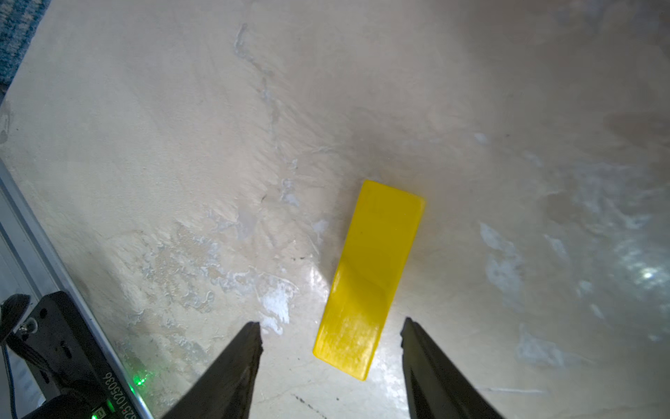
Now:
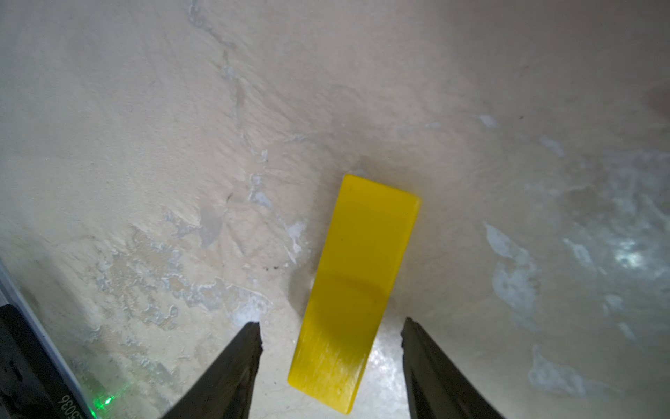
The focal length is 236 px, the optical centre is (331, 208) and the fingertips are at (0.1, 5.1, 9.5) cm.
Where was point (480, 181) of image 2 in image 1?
[474, 186]
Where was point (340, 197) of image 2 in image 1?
[359, 199]
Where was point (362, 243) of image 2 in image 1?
[377, 237]
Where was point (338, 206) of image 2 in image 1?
[358, 207]
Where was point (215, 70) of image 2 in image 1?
[255, 93]
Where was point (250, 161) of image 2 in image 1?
[282, 168]
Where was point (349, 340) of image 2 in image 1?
[365, 317]
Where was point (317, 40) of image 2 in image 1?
[341, 70]
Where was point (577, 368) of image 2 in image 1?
[557, 343]
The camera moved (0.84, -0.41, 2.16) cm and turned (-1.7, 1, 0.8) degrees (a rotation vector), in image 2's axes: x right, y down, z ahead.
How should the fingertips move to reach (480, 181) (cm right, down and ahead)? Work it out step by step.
In image 1: (474, 186)
Lens distortion: small
With the camera's turn undone = (474, 186) rotated by (1.7, -1, -0.8) degrees = (469, 177)
Disparity in x = 469 − 480 = -11 px
Pixels from centre = 469 − 331 = 138 px
Depth = (focal length × move right − pixels from centre × move ahead) / disparity = (236 × 0.84 − 138 × 2.16) / (-11) = (198.24 − 298.08) / (-11) = -99.84 / (-11) = 9.1 cm
Right of the camera = (x − centre x) × depth / focal length = (480 − 331) × 9.1 / 236 = 5.7 cm
Down from the camera = (y − centre y) × depth / focal length = (181 − 208) × 9.1 / 236 = -1.0 cm
Offset = (right, down, depth) − fingertips = (5.7, -1.0, 9.1) − (0.1, 5.1, 9.5) = (5.6, -6.1, -0.4) cm
Between the fingers? no
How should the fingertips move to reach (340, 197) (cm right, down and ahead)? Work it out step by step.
In image 1: (359, 199)
Lens distortion: small
With the camera's turn undone = (359, 199) rotated by (1.7, -1, -0.8) degrees = (355, 192)
Disparity in x = 355 − 340 = 15 px
Pixels from centre = 355 − 331 = 24 px
Depth = (focal length × move right − pixels from centre × move ahead) / disparity = (236 × 0.84 − 24 × 2.16) / 15 = (198.24 − 51.84) / 15 = 146.4 / 15 = 9.8 cm
Right of the camera = (x − centre x) × depth / focal length = (340 − 331) × 9.8 / 236 = 0.4 cm
Down from the camera = (y − centre y) × depth / focal length = (197 − 208) × 9.8 / 236 = -0.5 cm
Offset = (right, down, depth) − fingertips = (0.4, -0.5, 9.8) − (0.1, 5.1, 9.5) = (0.3, -5.6, 0.3) cm
Between the fingers? no
